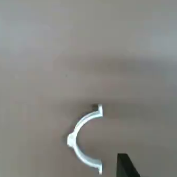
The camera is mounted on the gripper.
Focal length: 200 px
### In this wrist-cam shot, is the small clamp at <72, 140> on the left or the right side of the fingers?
right

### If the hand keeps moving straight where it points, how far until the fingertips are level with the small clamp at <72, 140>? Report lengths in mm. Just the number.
260

